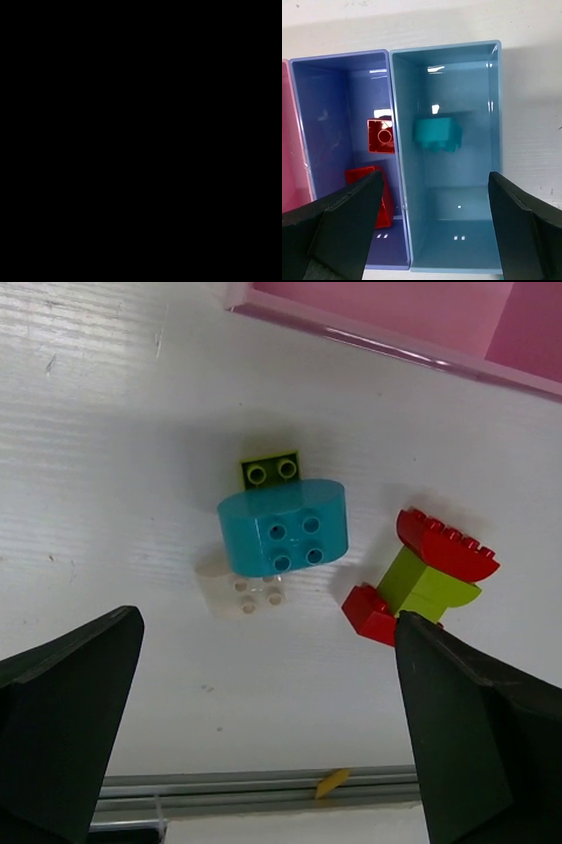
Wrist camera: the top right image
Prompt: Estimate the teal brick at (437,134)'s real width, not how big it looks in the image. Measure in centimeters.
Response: 3.0

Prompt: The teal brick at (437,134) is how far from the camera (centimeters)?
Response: 20.1

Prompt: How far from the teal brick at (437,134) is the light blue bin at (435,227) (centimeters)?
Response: 10.2

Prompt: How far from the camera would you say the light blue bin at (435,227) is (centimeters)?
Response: 24.4

